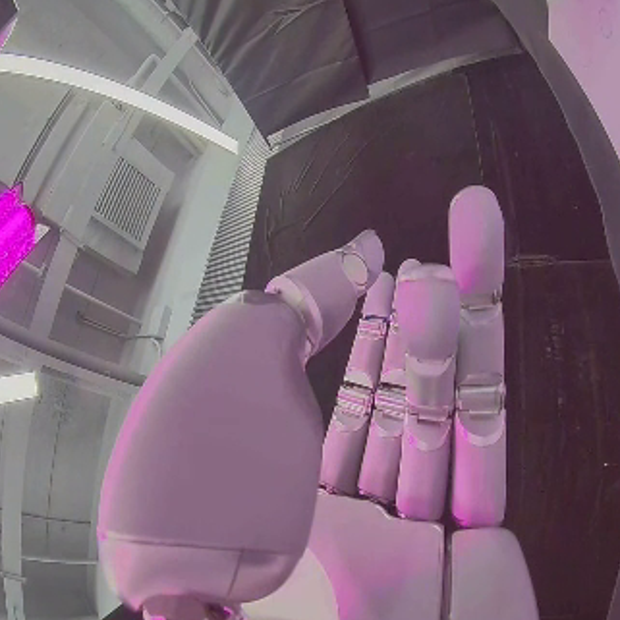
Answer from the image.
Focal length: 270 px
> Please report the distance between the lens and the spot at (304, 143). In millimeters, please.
1253mm
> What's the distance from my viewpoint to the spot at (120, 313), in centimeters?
168.0cm
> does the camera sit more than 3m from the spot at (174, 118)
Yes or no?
no
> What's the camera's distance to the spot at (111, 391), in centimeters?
129.6cm
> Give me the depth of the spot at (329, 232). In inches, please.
37.2in
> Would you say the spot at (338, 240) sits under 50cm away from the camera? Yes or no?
no
